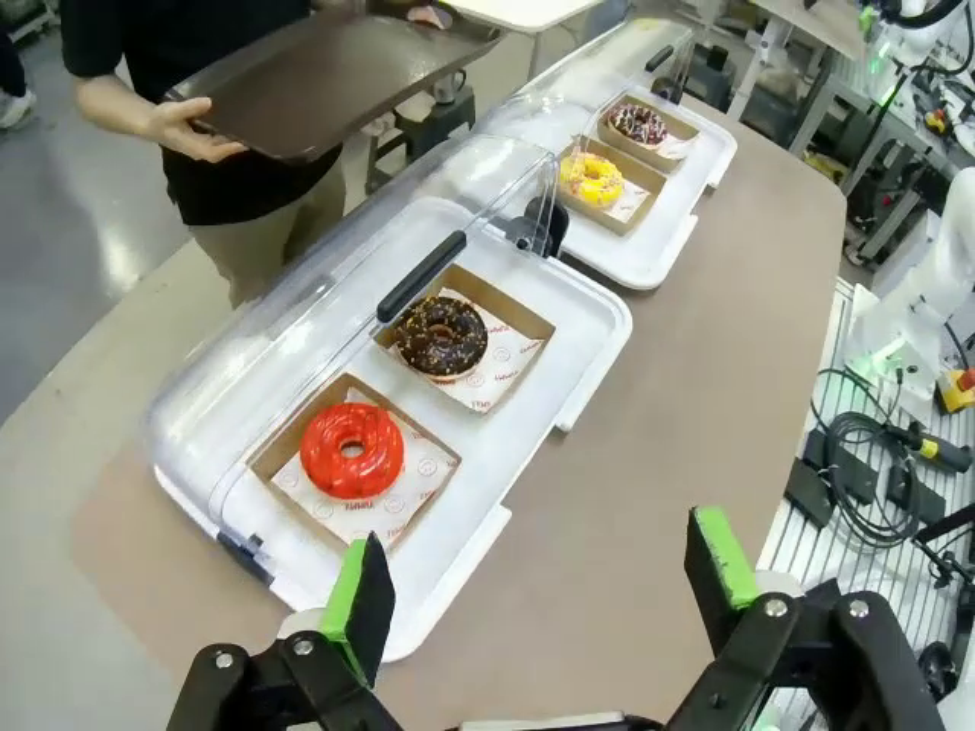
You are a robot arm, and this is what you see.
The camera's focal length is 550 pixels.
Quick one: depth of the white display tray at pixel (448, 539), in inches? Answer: 18.4 in
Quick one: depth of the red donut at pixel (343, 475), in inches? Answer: 18.0 in
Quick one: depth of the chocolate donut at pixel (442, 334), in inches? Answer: 21.8 in
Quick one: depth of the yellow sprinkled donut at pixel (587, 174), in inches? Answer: 27.9 in
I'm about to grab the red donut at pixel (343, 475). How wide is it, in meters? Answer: 0.092 m
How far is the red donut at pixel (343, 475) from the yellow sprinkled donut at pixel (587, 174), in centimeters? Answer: 50.9 cm
